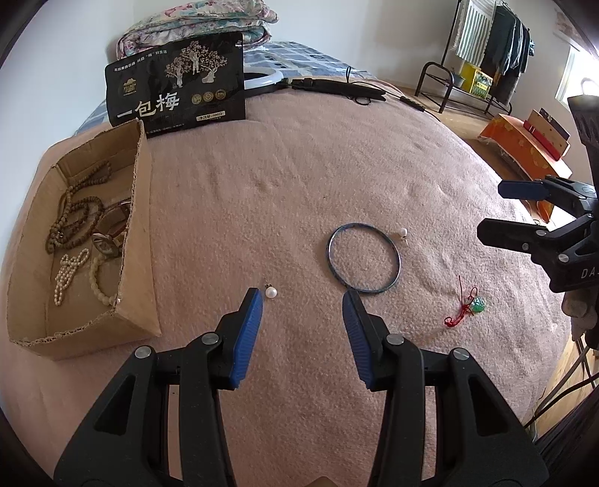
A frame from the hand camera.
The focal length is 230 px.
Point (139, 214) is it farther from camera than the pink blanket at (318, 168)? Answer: no
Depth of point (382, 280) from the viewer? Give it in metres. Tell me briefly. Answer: Approximately 0.185 m.
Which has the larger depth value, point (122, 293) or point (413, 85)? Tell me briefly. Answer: Point (413, 85), by depth.
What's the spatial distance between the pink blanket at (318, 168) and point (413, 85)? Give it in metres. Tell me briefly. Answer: Somewhere around 2.257 m.
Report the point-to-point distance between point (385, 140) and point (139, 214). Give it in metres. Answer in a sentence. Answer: My estimate is 0.338 m.
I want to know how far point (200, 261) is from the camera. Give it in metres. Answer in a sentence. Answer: It's 0.181 m away.
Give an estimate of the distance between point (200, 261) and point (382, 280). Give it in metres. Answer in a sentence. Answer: I get 0.154 m.
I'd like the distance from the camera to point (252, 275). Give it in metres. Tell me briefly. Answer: Estimated at 0.178 m.
